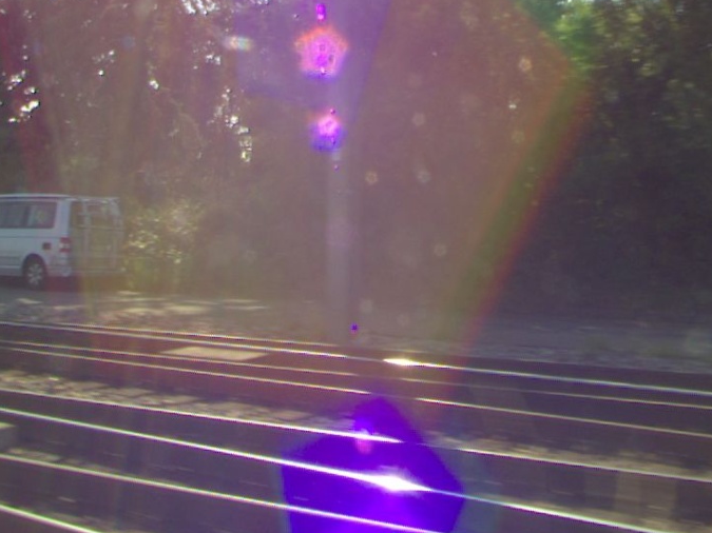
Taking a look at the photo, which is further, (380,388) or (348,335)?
(348,335)

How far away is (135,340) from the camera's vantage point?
11.8 meters

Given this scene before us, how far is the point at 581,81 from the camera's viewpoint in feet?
55.2

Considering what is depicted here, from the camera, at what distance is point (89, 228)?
21.3m

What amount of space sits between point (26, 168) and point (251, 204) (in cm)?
621

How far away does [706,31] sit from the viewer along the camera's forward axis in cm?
1585

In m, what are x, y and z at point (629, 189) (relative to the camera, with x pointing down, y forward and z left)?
(-1.35, 18.63, -4.89)

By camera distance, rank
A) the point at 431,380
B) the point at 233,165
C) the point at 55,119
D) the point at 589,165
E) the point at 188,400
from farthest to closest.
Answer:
the point at 233,165 → the point at 55,119 → the point at 589,165 → the point at 431,380 → the point at 188,400

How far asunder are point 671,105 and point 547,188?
2.93m

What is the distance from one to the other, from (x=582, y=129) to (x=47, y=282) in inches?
451

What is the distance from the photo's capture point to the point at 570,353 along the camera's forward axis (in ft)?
35.8

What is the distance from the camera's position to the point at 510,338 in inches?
521

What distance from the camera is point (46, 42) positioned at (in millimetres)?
28384

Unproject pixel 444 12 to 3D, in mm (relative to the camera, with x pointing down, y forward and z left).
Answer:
(-4345, 18192, -1559)

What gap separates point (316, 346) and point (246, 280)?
1015 cm

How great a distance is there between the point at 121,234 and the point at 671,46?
1208 centimetres

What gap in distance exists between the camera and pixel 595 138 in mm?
16165

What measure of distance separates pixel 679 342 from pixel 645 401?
4.61 m

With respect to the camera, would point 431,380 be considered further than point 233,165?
No

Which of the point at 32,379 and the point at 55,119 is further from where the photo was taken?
the point at 55,119

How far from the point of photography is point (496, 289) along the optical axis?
18238 mm

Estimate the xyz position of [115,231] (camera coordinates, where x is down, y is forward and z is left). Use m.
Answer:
(-0.72, 21.88, 5.13)

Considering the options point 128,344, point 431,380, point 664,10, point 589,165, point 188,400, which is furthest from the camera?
point 664,10
